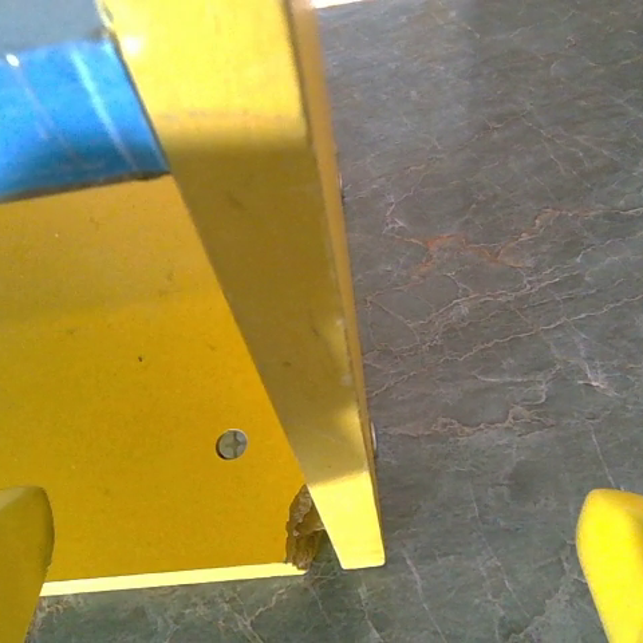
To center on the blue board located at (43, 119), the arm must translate left.
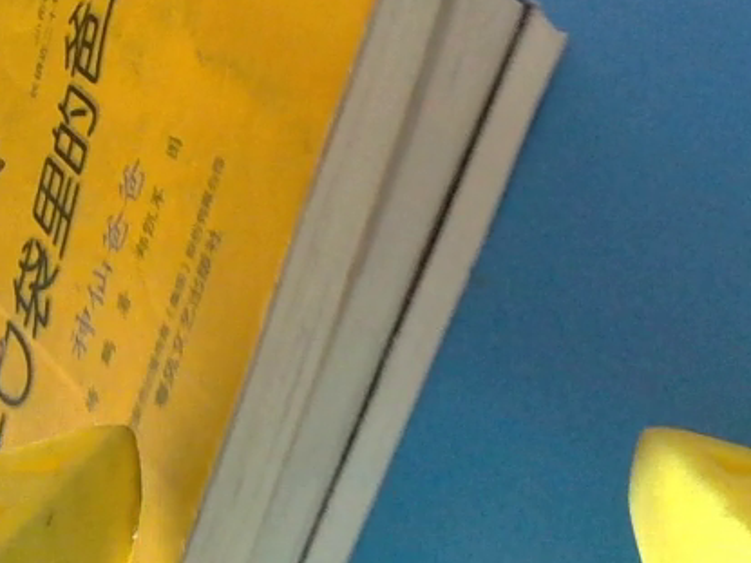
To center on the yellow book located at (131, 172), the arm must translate left.
